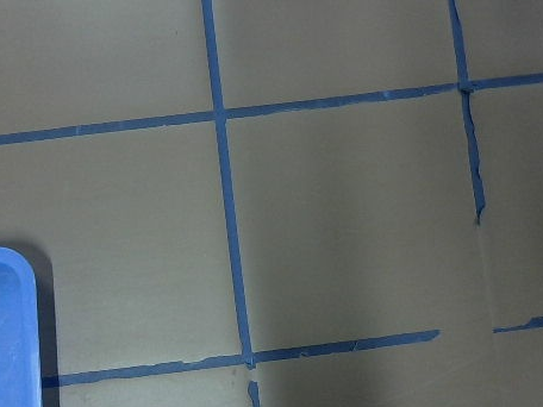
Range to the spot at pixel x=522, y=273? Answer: Somewhere near 54.6 cm.
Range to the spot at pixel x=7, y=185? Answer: Somewhere near 53.1 cm.
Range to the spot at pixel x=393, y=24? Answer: Somewhere near 57.0 cm.
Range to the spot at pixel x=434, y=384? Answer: Somewhere near 52.8 cm.
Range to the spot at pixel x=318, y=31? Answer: Somewhere near 56.5 cm.
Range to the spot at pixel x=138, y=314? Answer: Somewhere near 52.2 cm.
